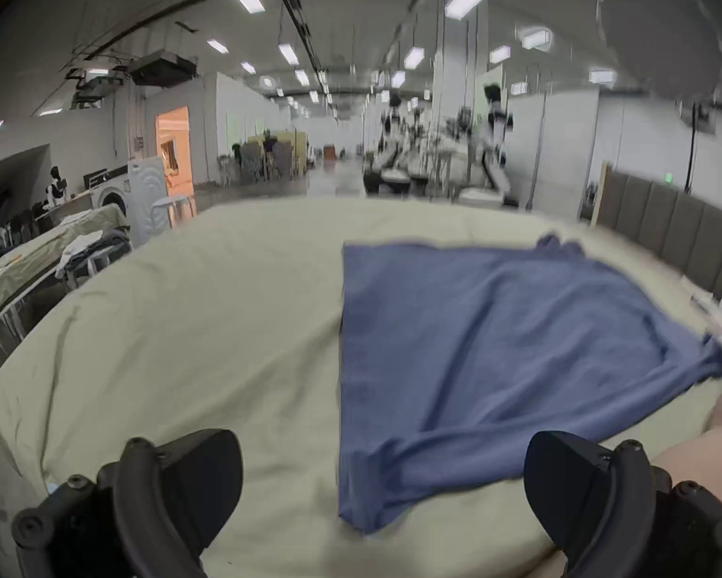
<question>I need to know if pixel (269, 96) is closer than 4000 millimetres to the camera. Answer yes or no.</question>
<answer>No</answer>
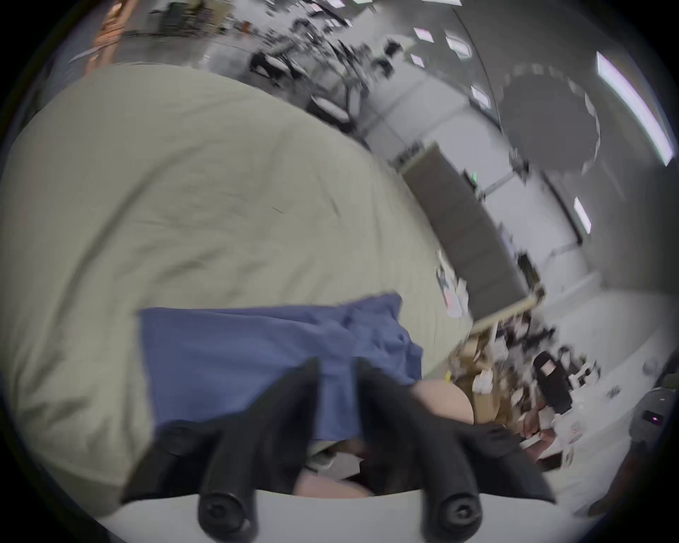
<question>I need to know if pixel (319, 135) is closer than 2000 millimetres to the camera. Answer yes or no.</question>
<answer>Yes</answer>
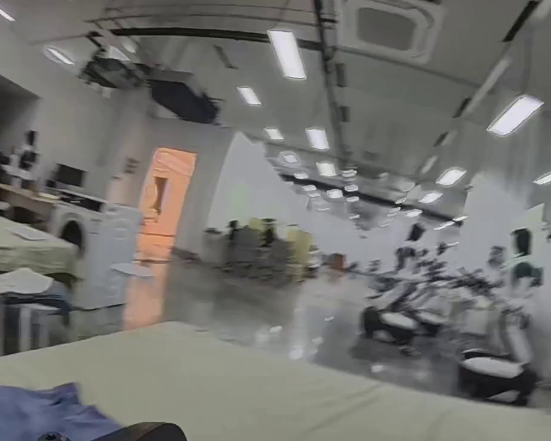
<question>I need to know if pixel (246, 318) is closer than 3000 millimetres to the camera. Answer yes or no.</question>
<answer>No</answer>
